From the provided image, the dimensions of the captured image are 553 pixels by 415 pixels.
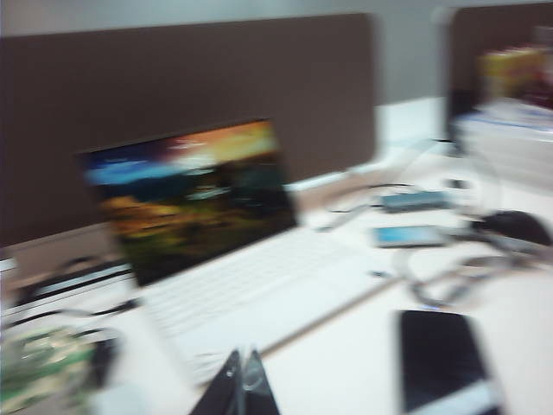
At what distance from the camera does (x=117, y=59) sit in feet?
2.048

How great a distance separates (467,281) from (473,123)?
47.5cm

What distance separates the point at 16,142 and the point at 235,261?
0.375 meters

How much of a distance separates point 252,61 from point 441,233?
452mm

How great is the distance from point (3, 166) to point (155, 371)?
417 mm

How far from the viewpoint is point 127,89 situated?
0.644 metres

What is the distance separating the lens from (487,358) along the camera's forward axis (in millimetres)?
379

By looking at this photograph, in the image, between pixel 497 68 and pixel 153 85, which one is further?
pixel 497 68

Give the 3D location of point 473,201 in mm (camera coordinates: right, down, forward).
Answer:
(344, -12, 714)

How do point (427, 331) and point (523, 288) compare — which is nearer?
point (427, 331)

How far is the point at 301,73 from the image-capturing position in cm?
78.7

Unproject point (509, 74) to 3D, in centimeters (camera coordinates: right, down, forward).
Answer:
(55.0, -32.6, 96.1)

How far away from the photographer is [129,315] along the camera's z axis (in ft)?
1.642

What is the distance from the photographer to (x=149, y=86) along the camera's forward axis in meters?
0.659

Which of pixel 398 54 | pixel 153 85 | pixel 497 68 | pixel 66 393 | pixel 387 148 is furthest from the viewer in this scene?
pixel 398 54

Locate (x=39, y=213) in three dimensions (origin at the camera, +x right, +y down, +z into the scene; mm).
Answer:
(-396, 9, 638)

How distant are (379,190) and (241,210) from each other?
12.95 inches

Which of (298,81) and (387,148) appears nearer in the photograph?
(298,81)

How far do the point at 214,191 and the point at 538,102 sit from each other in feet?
2.644

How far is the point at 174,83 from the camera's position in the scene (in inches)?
26.64

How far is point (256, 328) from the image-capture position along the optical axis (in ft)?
1.451

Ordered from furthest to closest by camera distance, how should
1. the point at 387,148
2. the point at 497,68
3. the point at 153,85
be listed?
the point at 387,148 > the point at 497,68 > the point at 153,85

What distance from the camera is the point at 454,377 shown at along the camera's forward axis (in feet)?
1.156
